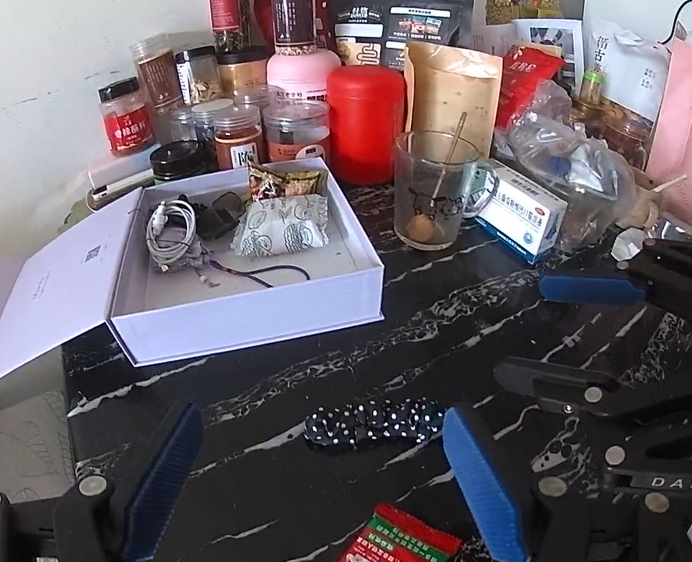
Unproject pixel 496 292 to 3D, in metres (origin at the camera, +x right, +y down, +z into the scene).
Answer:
(0.152, 0.011, 0.381)

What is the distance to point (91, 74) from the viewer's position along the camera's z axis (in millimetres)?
435

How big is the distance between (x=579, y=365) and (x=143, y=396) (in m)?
0.38

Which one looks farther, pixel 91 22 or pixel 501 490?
pixel 91 22

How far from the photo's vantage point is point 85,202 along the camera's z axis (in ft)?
1.71

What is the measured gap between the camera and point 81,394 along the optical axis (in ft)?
0.92

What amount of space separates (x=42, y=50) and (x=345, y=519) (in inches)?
26.26

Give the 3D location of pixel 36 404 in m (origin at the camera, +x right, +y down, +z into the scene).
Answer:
(-0.587, 0.232, 0.554)

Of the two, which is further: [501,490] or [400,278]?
[400,278]

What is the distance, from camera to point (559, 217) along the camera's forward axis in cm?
39.1

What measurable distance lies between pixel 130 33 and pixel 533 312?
64.1 cm

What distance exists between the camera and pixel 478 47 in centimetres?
56.0

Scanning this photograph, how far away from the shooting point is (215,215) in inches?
15.71

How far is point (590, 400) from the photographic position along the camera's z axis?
12.2cm

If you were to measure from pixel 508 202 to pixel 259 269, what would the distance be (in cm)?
28.3

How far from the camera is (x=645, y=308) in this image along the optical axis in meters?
0.36

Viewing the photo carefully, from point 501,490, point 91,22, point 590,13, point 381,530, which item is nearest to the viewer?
point 501,490

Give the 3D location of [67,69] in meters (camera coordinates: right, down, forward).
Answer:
(-0.397, -0.315, 0.408)

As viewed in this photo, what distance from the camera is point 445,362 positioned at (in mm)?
318

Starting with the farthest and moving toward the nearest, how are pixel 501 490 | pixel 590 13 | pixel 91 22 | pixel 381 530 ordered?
pixel 590 13 > pixel 91 22 > pixel 381 530 > pixel 501 490

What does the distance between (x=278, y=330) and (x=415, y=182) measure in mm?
189

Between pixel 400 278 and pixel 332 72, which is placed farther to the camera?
pixel 332 72

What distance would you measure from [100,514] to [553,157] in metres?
0.48
